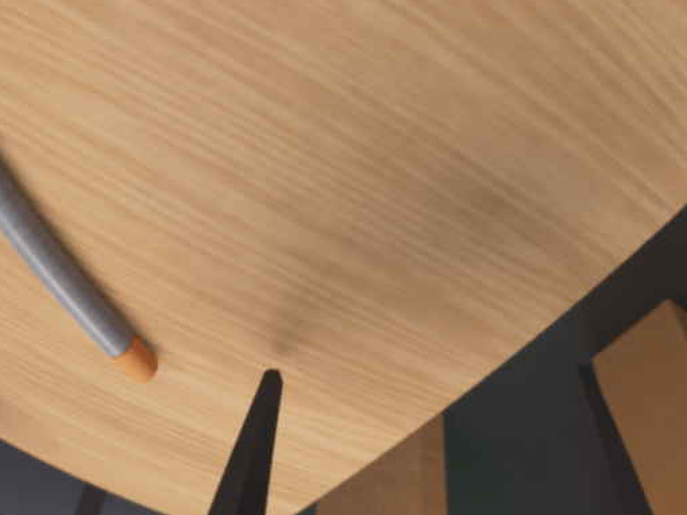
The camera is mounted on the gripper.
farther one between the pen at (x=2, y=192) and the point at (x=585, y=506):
point at (x=585, y=506)
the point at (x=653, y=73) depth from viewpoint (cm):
8.2
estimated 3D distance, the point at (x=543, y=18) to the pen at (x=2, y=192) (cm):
12.1
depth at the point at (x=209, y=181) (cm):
10.8
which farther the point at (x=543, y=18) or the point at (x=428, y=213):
point at (x=428, y=213)
